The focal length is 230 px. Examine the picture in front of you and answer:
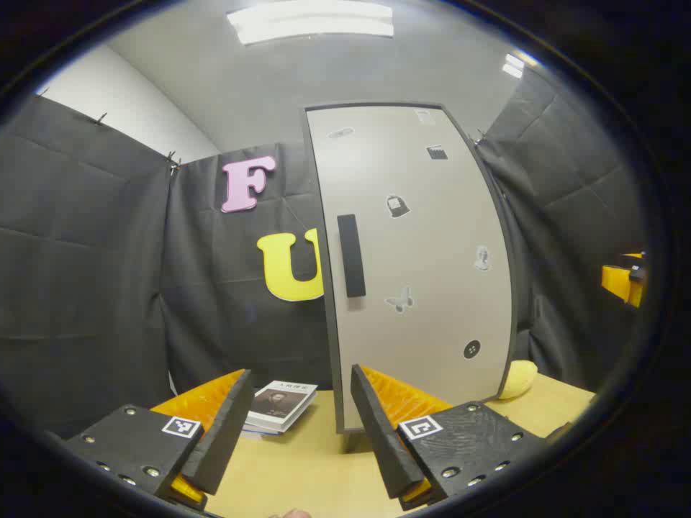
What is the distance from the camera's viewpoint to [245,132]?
231.8cm

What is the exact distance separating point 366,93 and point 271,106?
1075 mm

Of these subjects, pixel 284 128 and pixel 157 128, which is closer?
pixel 157 128

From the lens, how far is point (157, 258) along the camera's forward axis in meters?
0.901

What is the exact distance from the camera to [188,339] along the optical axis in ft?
2.863

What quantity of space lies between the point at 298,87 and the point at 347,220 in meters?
2.397

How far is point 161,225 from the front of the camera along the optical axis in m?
0.958

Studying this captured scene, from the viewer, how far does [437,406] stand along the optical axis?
0.087 m

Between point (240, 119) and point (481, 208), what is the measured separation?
282.7cm

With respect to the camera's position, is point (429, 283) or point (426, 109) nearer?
point (429, 283)

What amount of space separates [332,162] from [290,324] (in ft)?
2.522

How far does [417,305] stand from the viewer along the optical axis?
398 millimetres

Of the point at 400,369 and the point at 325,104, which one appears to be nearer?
the point at 400,369

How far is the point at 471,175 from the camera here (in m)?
0.428

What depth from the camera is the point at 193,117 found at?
1753 mm

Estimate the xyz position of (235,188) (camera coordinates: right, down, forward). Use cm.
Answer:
(-58.1, -43.9, 108.5)

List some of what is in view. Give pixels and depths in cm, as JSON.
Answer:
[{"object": "cabinet door", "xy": [418, 266], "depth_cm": 40.9}]

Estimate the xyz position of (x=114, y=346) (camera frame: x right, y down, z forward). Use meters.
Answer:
(-0.913, 0.421, 0.509)
